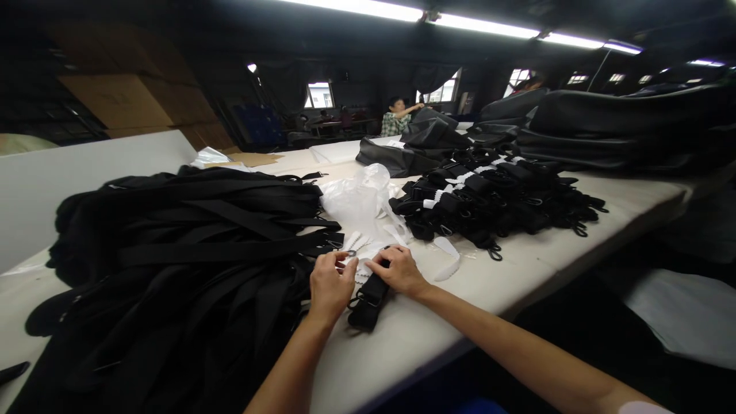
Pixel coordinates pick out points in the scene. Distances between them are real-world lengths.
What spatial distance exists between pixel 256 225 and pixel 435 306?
37.0 cm

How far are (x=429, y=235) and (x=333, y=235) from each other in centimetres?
24.4

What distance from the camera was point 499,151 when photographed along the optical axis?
0.55m

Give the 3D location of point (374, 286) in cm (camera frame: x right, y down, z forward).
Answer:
(1.0, 19.0, 31.5)

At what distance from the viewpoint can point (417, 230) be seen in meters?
0.46

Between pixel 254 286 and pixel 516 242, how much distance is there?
0.58 metres

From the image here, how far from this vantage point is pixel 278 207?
1.548 ft

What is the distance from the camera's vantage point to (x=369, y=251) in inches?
17.26

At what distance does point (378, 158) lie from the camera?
979 mm

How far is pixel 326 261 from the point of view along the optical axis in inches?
12.06

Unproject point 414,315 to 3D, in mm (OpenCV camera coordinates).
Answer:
(77, 249, 305)

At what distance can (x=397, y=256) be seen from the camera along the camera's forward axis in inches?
12.89

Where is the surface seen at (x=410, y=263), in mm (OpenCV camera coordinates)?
(75, 139, 323)

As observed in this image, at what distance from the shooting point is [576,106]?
2.395 ft

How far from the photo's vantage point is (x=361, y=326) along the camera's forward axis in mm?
283

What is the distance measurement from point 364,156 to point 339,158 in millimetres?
217

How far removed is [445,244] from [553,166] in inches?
15.72

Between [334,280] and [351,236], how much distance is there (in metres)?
0.23
